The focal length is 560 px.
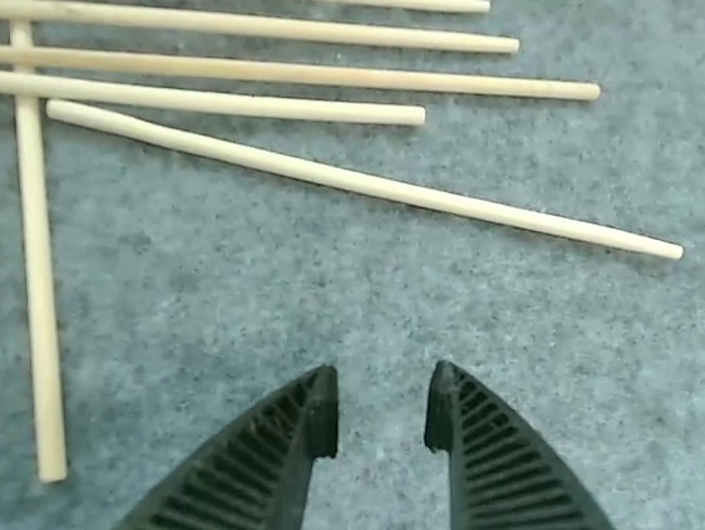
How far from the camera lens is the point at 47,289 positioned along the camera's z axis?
145 mm

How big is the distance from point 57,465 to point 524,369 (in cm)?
12.1

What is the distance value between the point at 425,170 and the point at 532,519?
0.380ft

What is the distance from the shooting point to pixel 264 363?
5.93 inches

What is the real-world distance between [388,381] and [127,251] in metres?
0.08

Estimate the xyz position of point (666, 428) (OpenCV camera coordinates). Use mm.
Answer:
(91, 48, 160)

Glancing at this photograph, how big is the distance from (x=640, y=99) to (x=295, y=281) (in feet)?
0.45

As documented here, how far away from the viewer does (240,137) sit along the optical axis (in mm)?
171

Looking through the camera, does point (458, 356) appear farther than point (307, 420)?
Yes

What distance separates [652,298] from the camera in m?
0.17

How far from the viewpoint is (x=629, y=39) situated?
0.20 metres

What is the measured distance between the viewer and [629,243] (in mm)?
174

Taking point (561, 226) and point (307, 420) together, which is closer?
point (307, 420)

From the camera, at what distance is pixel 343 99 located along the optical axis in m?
0.18

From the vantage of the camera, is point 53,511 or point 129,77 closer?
point 53,511

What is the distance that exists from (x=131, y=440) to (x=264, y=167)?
3.19 inches

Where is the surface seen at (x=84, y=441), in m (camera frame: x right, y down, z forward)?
(-0.064, 0.042, 0.139)

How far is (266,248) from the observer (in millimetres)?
161

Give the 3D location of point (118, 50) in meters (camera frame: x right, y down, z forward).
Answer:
(-0.070, -0.064, 0.176)

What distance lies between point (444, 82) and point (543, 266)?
68 mm

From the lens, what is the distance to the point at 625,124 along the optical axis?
19.2 cm
